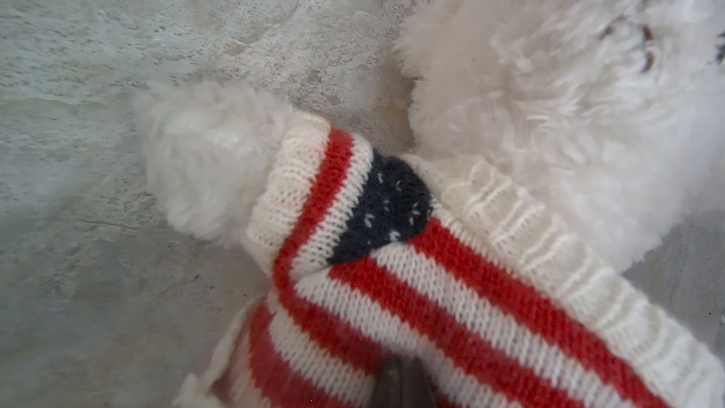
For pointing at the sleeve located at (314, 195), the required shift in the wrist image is up.
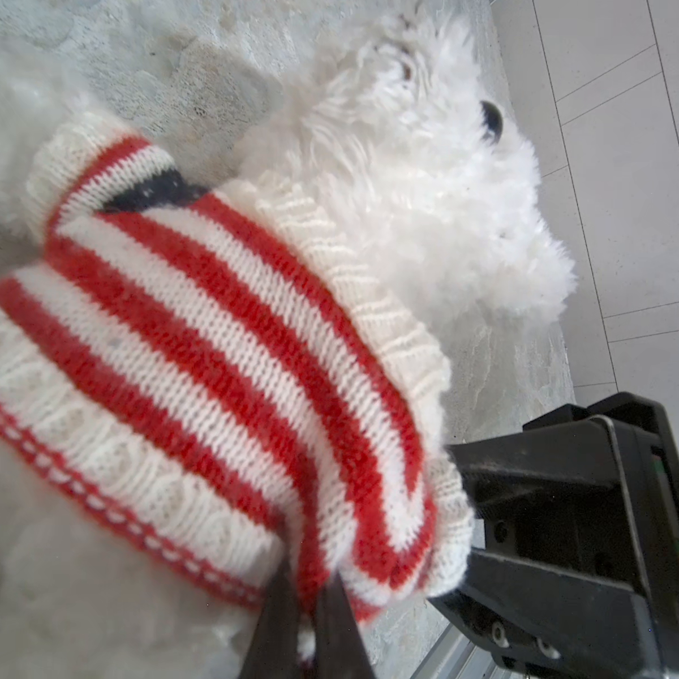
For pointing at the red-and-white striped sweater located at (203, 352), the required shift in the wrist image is up.
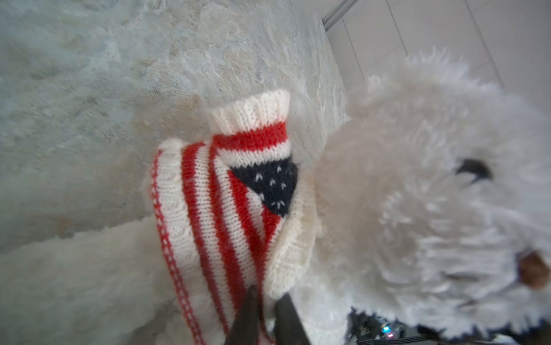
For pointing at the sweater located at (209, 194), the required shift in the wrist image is up.
